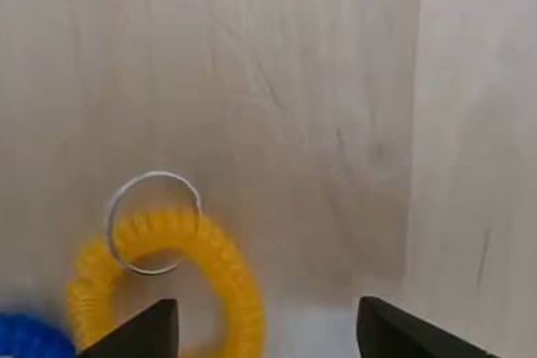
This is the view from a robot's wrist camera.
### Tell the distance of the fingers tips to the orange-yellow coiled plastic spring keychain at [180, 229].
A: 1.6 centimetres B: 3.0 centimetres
B

